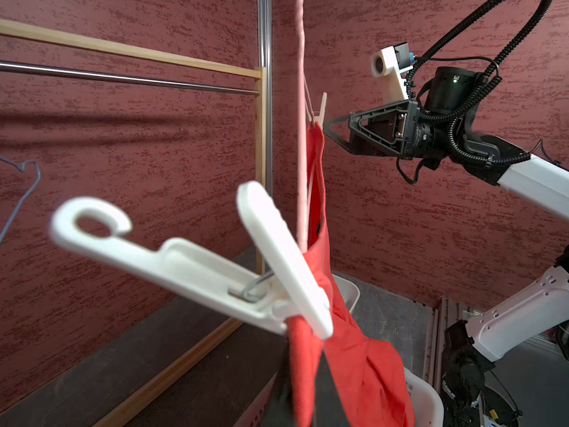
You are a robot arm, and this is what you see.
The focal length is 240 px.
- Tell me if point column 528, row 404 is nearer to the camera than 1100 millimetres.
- yes
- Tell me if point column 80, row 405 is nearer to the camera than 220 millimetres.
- no
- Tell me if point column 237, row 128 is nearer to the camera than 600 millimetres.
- no
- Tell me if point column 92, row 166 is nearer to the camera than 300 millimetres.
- no
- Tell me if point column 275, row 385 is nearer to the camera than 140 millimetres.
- yes
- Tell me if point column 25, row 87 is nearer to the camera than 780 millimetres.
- yes
